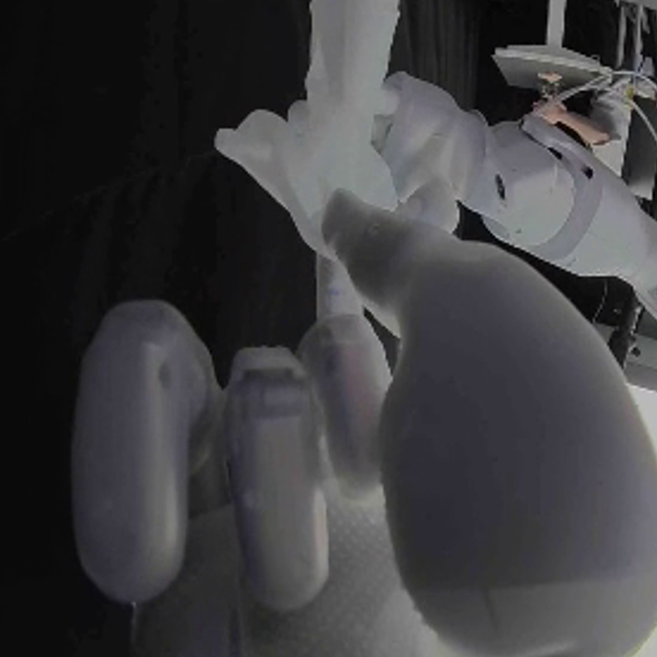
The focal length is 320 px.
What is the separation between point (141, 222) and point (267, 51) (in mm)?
408

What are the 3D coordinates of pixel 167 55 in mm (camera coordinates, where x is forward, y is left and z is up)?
(466, 306, 374)

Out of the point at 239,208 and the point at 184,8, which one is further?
the point at 239,208

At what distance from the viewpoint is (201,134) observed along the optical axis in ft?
1.882

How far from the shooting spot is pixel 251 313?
2.581 feet

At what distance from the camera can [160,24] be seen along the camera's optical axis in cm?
43.3

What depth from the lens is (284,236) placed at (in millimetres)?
834

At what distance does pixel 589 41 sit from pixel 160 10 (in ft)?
5.929

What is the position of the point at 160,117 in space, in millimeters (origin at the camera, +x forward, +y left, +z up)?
(498, 313, 291)

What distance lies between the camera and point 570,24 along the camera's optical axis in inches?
39.72

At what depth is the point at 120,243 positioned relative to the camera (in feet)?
1.622

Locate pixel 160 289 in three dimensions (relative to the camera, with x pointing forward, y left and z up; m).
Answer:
(0.572, 0.318, 0.056)

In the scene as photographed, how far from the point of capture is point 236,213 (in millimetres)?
693

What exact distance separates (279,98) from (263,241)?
0.280m

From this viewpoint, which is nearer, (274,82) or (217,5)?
(217,5)

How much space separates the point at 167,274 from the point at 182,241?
0.058 meters

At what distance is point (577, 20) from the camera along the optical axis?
3.236 ft

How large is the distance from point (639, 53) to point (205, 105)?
1.440m

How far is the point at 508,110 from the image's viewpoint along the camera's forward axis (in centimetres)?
201.6

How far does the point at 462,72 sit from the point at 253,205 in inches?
72.26
